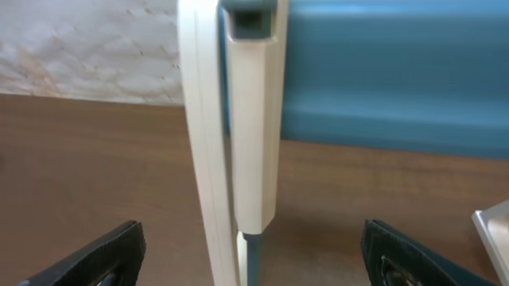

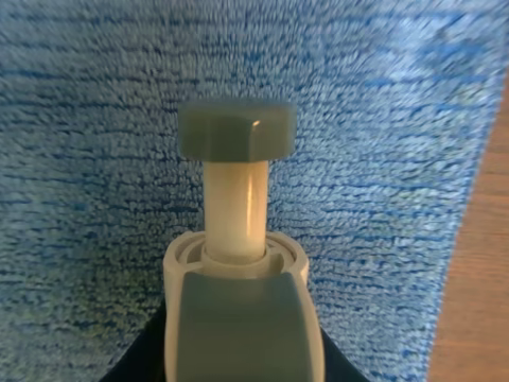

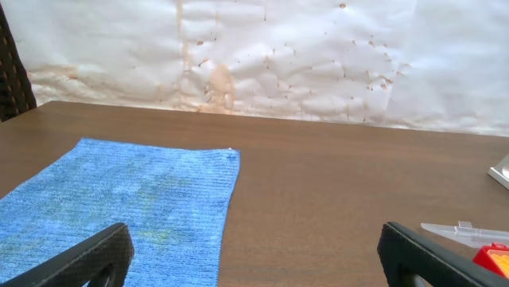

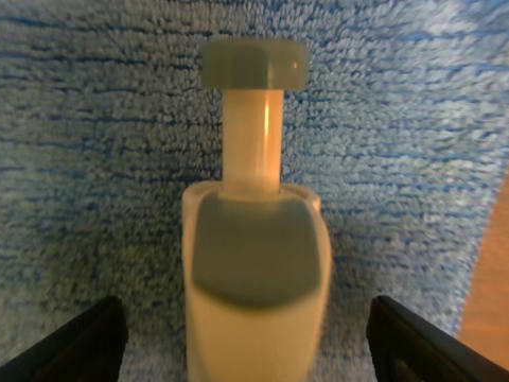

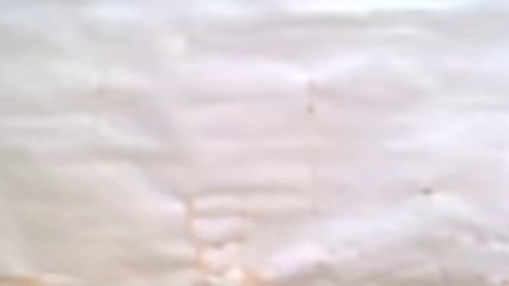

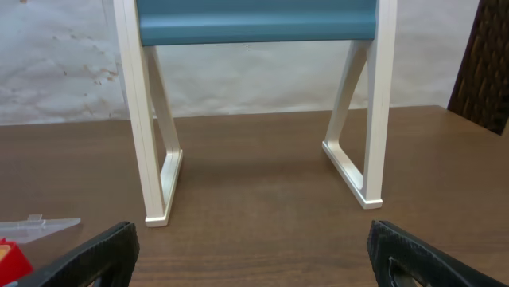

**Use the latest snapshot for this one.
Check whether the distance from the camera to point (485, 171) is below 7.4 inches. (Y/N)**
N.

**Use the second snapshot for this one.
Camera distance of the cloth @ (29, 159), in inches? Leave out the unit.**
3.7

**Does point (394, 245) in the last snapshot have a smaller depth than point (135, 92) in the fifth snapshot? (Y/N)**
Y.

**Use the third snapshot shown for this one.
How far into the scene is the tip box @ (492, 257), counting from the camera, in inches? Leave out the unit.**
10.9

